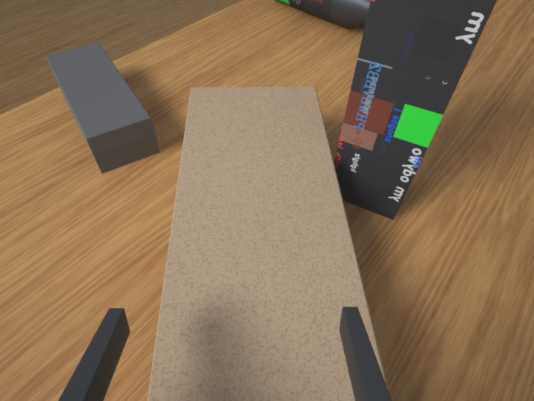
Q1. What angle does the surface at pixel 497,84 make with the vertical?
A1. 90°

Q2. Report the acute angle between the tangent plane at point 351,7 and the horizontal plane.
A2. 77°

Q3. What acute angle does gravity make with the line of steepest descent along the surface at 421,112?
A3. 0°

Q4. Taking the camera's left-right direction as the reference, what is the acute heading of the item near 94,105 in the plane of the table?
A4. 57°

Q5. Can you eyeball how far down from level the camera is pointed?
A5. 50°

